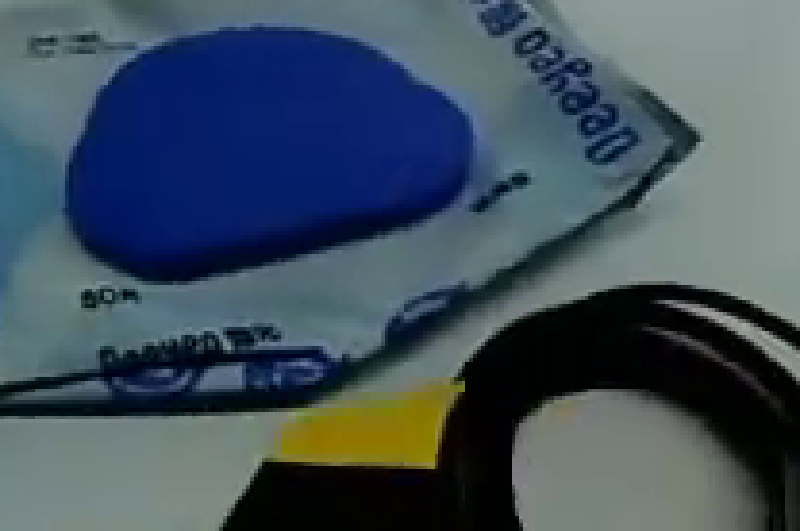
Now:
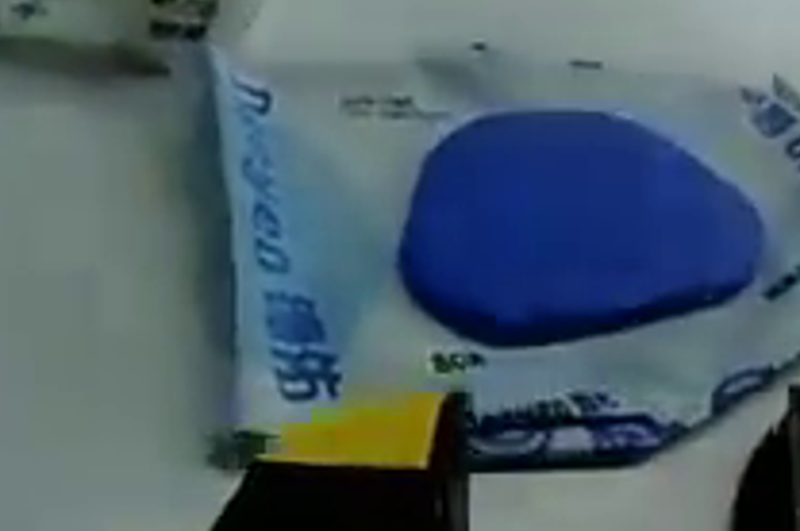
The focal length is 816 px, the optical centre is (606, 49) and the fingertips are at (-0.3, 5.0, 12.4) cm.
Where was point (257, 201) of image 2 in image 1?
out of view
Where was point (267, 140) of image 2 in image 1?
out of view
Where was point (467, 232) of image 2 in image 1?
[133, 164]
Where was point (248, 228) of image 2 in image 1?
out of view
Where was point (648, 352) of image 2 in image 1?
[325, 278]
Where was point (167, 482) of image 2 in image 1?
out of view
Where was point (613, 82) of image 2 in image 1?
out of view
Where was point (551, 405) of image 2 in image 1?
[200, 340]
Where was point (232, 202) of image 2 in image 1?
out of view
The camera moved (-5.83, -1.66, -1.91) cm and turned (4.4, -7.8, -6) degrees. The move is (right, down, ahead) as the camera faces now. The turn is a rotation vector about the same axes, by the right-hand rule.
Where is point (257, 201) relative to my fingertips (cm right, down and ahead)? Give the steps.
Same point in image 1: out of view, so can't triangulate
Depth by eye ≈ 17.8 cm
Right of the camera ≈ -8.2 cm
Down from the camera ≈ 3.6 cm
Offset = (right, down, depth) - fingertips = (-8.2, 3.6, 17.8) - (-0.3, 5.0, 12.4) = (-7.9, -1.4, 5.4) cm
Would the fingertips close on that exact spot? no
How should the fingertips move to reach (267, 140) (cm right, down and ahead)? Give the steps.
Same point in image 1: out of view, so can't triangulate
Depth by eye ≈ 19.9 cm
Right of the camera ≈ -8.9 cm
Down from the camera ≈ 2.4 cm
Offset = (right, down, depth) - fingertips = (-8.9, 2.4, 19.9) - (-0.3, 5.0, 12.4) = (-8.6, -2.6, 7.5) cm
Would the fingertips close on that exact spot? no
